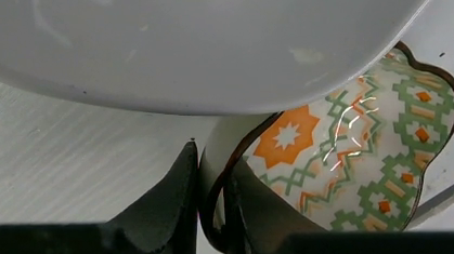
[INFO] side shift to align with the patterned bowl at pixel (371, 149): right 64 mm
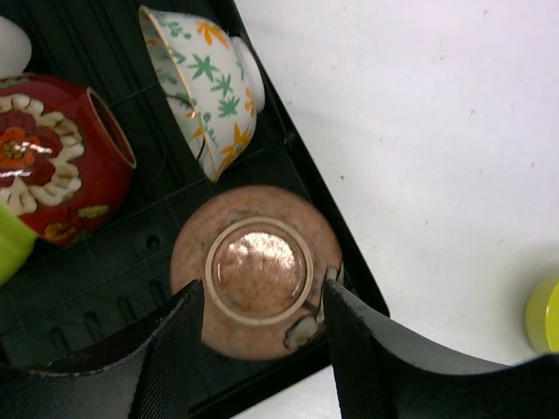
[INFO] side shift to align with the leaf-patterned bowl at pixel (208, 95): left 33 mm
